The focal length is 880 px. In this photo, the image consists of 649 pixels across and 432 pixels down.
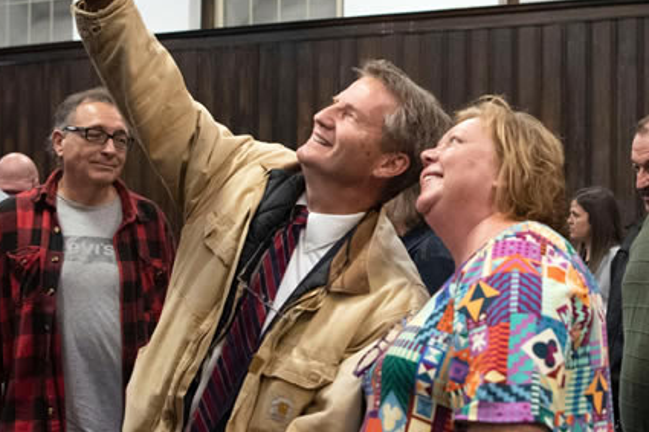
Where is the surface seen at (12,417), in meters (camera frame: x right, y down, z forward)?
(-0.78, 0.51, 2.27)

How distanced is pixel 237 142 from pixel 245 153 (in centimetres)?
3

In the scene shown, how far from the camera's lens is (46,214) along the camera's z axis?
2.39 metres

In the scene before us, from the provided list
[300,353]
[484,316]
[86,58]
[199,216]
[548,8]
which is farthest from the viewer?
[86,58]

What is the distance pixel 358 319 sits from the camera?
1513 millimetres

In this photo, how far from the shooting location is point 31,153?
8.28 meters

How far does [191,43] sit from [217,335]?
20.9 ft

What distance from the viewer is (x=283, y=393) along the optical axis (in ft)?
4.92

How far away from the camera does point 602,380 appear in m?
1.29

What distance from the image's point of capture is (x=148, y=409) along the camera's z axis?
164cm

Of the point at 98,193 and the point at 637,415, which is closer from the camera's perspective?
the point at 637,415

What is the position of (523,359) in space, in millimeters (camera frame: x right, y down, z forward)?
(268, 194, 1161)

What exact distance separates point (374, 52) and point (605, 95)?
1852mm

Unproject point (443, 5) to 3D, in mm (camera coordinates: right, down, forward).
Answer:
(924, -1627, 6762)

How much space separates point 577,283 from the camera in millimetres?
1245

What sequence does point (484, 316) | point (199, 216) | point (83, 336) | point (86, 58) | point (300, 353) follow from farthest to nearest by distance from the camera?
point (86, 58)
point (83, 336)
point (199, 216)
point (300, 353)
point (484, 316)

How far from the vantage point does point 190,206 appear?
6.06 ft

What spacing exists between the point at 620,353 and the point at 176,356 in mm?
1366

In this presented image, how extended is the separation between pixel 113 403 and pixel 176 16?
5.88 m

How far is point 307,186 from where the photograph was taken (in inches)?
68.7

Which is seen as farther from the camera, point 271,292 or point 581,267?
point 271,292

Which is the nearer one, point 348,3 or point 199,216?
point 199,216

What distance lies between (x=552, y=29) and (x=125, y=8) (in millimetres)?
5263
